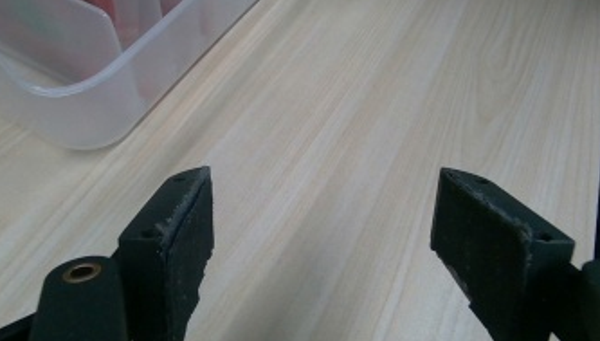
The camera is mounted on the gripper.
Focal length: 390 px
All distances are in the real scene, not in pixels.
How much distance lies between pixel [332, 305] and pixel [290, 219], point to point? Round it. Reply in plain English.
roughly 4 centimeters
Does pixel [573, 145] appear deeper in the image than pixel [332, 305]? Reply YES or NO.
YES
Is it pixel [245, 42] or pixel [290, 219] that's closer to the camera? Reply in plain English.
Pixel [290, 219] is closer.
